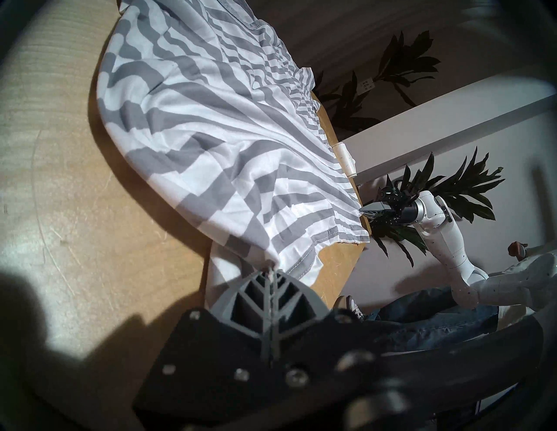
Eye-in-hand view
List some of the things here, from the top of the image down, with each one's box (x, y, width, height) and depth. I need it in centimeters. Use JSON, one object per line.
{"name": "green leafy plant", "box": [373, 31, 67, 76], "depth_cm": 116.4}
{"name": "white cylindrical object", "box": [332, 142, 25, 36], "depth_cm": 63.4}
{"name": "green leafy plant", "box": [370, 147, 135, 120], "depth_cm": 109.7}
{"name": "sneaker", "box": [333, 295, 34, 26], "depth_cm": 114.9}

